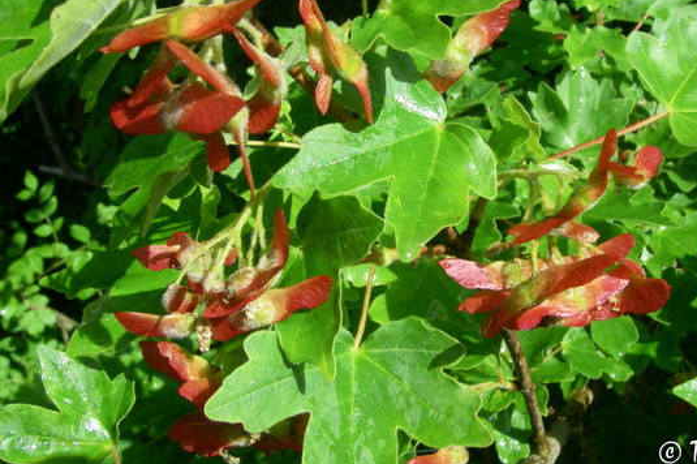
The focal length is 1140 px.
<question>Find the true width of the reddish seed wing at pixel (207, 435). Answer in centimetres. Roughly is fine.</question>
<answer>1 cm</answer>
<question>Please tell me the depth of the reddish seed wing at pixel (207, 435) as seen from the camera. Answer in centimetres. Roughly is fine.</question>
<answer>29 cm</answer>
